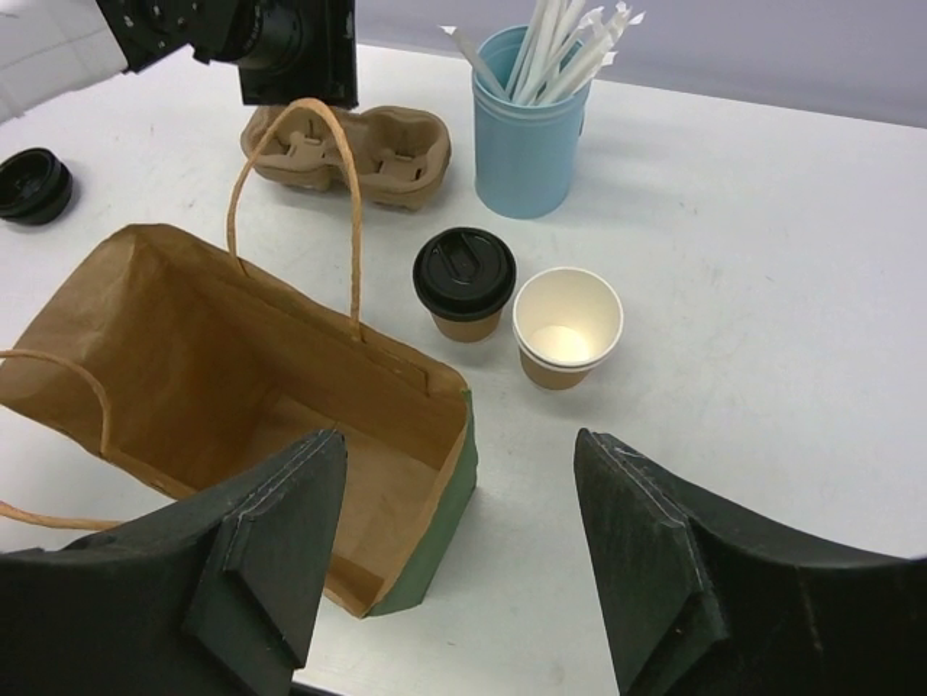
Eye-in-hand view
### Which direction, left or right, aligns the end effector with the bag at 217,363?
left

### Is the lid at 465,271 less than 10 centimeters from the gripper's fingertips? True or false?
false

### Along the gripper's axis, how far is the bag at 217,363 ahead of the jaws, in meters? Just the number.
0.186

